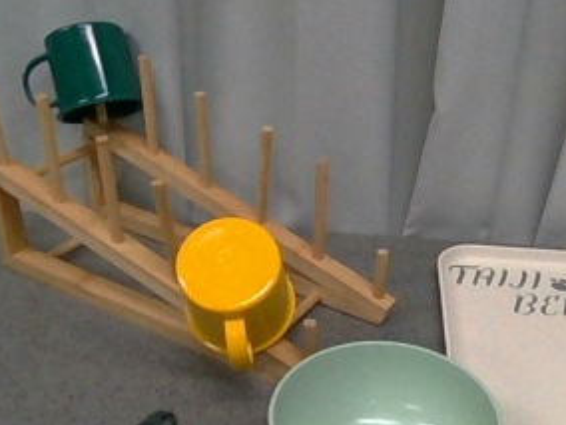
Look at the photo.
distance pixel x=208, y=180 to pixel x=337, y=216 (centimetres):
13.7
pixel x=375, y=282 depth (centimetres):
62.0
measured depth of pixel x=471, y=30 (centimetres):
64.3
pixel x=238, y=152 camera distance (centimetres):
74.2
